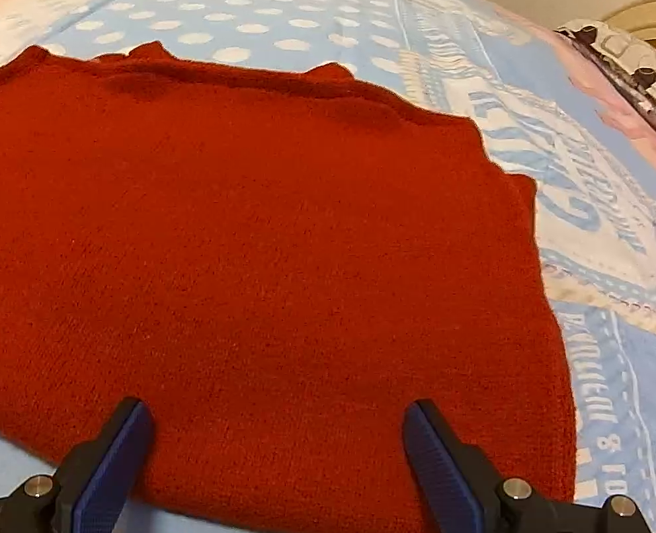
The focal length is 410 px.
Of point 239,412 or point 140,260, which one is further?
point 140,260

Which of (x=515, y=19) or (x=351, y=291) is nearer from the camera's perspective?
(x=351, y=291)

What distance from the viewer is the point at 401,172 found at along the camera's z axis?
8.40 inches

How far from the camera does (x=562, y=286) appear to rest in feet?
0.708

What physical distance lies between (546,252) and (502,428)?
0.147 metres

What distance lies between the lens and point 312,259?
160 mm

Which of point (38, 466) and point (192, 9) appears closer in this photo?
point (38, 466)

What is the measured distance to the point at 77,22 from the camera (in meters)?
0.329

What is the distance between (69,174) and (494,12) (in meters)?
1.010

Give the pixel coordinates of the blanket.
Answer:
(622, 403)

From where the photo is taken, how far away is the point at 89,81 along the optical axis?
8.84 inches

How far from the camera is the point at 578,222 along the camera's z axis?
0.263 m

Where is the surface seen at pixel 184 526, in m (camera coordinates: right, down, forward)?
(-0.040, 0.076, 0.096)

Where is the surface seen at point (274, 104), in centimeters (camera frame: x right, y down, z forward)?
(-3.1, -10.1, 23.9)

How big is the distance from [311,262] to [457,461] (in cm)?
9.7

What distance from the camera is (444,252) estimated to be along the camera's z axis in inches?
6.98

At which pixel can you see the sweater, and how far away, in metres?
(192, 264), 0.147 metres

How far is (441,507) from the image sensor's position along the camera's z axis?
8.3cm

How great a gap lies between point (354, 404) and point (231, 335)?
4.7 centimetres
